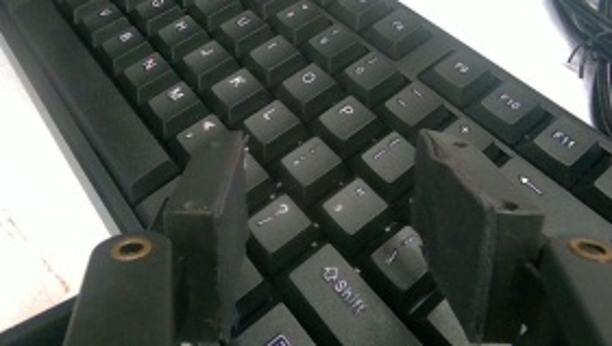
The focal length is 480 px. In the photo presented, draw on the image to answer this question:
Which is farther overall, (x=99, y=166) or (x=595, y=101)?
(x=595, y=101)

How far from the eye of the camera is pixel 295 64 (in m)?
0.161

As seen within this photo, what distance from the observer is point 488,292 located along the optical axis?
0.243 ft

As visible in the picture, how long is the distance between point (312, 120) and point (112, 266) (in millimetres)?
94

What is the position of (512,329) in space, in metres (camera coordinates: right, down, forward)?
(0.032, 0.024, 0.077)

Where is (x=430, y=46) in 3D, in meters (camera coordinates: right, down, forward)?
(0.043, -0.044, 0.165)

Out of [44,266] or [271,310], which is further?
[44,266]

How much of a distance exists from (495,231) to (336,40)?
0.109 metres

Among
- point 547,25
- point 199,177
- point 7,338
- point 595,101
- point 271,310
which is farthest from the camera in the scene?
point 547,25

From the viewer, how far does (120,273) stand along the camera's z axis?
2.55 inches

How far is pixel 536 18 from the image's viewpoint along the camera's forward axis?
200mm

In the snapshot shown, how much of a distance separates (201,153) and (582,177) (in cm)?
10.7

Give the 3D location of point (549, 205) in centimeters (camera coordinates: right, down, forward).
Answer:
(6.4, 0.8, 12.8)

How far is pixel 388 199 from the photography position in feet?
0.438

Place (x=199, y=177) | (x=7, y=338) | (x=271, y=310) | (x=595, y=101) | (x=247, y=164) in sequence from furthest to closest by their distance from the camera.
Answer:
1. (x=595, y=101)
2. (x=247, y=164)
3. (x=271, y=310)
4. (x=199, y=177)
5. (x=7, y=338)

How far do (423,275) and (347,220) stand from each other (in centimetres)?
2.3

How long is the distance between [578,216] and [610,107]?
0.213 feet

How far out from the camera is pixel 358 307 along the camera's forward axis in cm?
11.7

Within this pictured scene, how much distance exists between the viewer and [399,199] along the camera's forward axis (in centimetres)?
13.4

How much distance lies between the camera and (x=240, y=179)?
0.092 meters

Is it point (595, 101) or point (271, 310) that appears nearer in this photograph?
point (271, 310)

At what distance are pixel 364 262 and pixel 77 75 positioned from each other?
0.395 ft

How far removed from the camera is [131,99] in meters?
0.160
